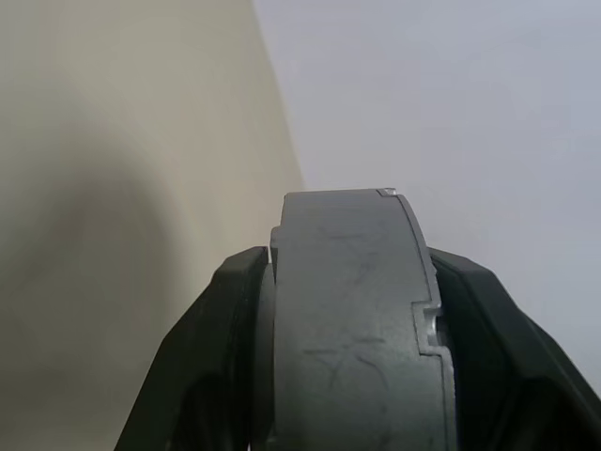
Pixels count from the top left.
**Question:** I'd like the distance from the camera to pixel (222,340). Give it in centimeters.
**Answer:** Approx. 6.1 centimeters

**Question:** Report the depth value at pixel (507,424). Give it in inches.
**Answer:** Approx. 2.2 inches

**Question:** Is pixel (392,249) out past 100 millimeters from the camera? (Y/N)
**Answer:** N

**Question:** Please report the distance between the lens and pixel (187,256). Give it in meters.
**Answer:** Approx. 0.173 meters

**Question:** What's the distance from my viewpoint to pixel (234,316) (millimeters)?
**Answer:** Approx. 65 millimeters

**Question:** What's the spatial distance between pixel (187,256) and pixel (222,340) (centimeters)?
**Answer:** Approx. 11.9 centimeters

